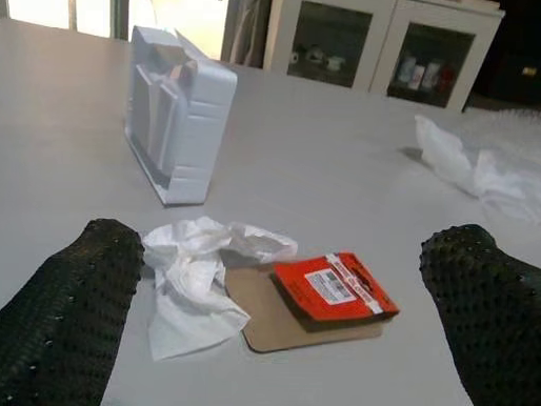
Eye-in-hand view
- What's the camera depth reading for pixel (506, 138)? I need it in m. Return JSON.
- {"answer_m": 0.570}
- Are the camera and the tissue seen at (198, 275) separated by more than 0.5 m? Return JSON.
- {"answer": false}
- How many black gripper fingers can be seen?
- Two
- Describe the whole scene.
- A pale tabletop holds a white molded container standing upright, a crumpled white tissue, and a red packet with a barcode label lying on a flat brown piece that looks like cardboard. More crumpled white material lies to the right, and two black textured gripper fingers reach in from the sides. In the background are a white cabinet with glass doors and a bright window.
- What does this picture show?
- It shows a gripper's view of a light-colored table scattered with packaging and crumpled tissue, in a room with a cabinet behind.
- Pixel (364, 388) closer than the packet seen at (331, 286)? Return JSON.
- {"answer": true}
